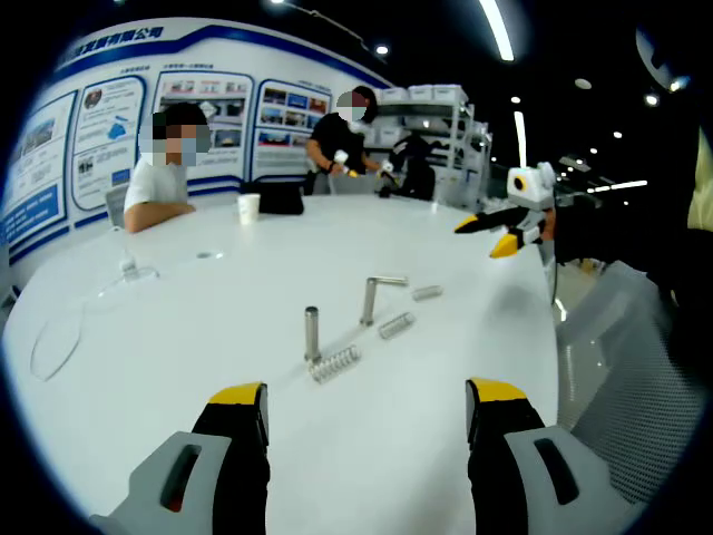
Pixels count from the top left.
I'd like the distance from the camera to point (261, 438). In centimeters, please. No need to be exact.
~7cm
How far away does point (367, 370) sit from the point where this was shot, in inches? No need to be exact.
~8in
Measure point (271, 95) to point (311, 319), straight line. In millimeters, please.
~2538mm
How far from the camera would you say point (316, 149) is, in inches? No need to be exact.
~54in
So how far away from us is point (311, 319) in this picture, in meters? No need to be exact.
~0.19m
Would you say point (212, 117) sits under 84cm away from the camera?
no
